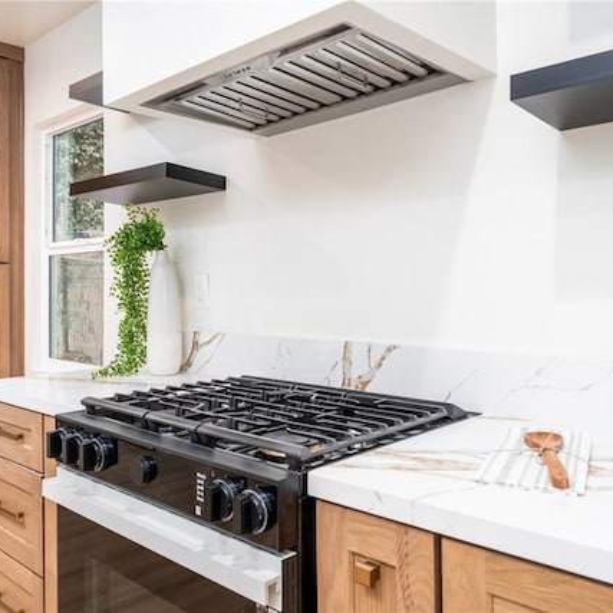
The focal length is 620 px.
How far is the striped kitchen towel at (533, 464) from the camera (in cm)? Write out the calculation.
Opposite edges: (484, 459), (589, 471)
Physical size ~ 17.1 cm
Size in the image = sqrt((589 - 484)**2 + (471 - 459)**2) = 106 px
Distance from the camera = focal length * physical size / size in the image = 620 * 17.1 / 106 = 100.0 cm
